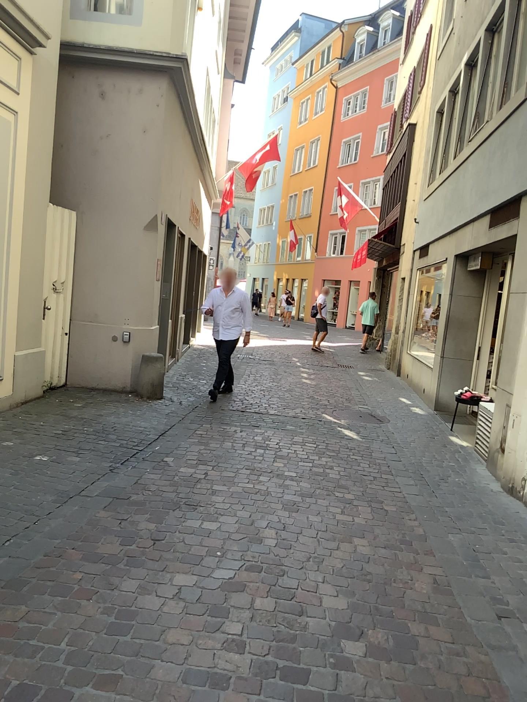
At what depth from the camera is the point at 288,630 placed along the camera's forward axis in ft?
8.06

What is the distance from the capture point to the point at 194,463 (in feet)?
15.4

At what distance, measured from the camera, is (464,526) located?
3969 millimetres

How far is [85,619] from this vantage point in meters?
2.40

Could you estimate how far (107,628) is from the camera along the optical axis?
7.73ft

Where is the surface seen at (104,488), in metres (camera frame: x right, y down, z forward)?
(-1.09, 0.95, 3.97)

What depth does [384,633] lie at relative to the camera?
2.53 metres

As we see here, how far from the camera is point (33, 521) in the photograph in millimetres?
3359

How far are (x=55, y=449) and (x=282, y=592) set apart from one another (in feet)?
8.56

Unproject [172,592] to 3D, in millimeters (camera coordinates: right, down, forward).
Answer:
(-419, 1113, 2674)

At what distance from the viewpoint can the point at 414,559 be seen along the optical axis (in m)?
3.35

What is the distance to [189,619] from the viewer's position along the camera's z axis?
246 centimetres

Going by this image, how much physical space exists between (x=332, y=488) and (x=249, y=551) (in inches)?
55.5

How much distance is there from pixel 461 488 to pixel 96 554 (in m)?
3.08

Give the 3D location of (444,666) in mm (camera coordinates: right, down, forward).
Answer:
(724, 1278, 2354)
